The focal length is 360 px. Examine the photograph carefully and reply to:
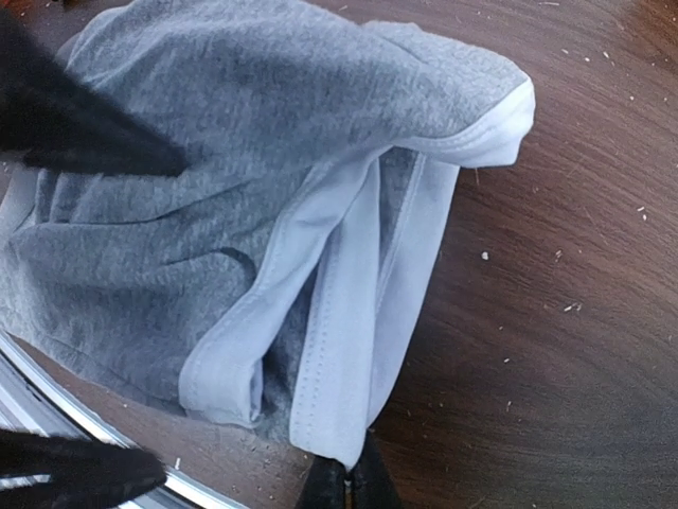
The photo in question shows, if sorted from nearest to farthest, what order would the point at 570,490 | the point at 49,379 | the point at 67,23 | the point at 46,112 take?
the point at 46,112 < the point at 570,490 < the point at 49,379 < the point at 67,23

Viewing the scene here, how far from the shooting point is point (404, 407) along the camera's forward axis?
116 millimetres

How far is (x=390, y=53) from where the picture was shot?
0.077 meters

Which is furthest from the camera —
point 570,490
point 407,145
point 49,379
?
point 49,379

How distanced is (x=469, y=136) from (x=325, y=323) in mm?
59

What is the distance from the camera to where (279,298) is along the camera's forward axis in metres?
0.096

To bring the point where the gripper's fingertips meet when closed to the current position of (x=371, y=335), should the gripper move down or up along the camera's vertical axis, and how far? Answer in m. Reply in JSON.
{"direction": "up", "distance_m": 0.033}

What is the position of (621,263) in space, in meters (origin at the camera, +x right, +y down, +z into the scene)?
(0.112, 0.005, 0.116)

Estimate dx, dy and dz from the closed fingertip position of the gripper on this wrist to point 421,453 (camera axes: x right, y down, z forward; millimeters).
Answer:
(26, 17, 21)

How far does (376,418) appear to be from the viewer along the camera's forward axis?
0.382 ft

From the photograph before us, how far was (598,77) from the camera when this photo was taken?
0.127m

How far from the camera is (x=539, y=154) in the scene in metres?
0.125

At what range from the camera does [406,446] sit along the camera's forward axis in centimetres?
11.4

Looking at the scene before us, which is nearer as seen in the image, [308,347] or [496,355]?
[308,347]

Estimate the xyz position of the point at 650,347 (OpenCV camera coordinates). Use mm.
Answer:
(129, 40, 109)

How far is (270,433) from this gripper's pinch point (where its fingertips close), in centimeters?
2.3

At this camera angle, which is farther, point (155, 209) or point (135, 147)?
point (155, 209)

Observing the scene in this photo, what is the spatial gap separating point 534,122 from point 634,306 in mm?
87

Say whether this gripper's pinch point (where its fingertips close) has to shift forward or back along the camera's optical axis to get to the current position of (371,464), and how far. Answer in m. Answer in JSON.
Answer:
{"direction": "back", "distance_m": 0.021}

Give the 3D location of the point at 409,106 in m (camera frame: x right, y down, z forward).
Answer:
(0.015, -0.033, 0.076)

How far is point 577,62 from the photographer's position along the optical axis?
12.9 cm

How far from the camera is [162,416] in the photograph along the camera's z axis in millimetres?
122

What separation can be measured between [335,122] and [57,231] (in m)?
0.107

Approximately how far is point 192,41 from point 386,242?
0.257ft

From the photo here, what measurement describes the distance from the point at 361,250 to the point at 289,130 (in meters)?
0.038

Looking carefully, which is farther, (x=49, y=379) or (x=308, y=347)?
(x=49, y=379)

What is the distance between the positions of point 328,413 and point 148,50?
112mm
